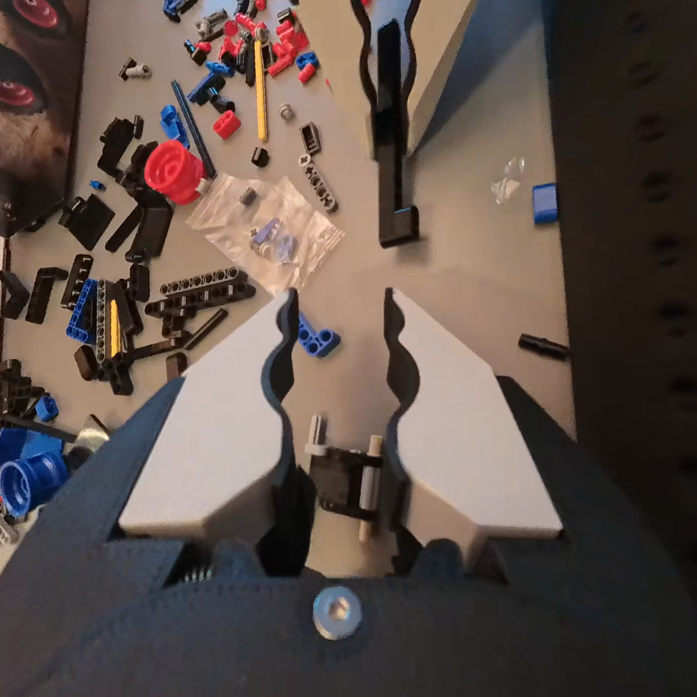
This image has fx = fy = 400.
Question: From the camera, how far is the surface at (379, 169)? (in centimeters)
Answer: Looks like 17.4cm.

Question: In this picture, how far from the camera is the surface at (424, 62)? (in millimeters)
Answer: That's 144mm.

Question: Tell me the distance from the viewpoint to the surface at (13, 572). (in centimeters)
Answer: The surface at (13, 572) sits about 5.7cm away.

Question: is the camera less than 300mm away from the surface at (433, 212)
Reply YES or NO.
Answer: YES

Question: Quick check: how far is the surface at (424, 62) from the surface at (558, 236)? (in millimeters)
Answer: My estimate is 82mm.

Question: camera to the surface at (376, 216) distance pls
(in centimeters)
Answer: Estimated at 18.5cm.

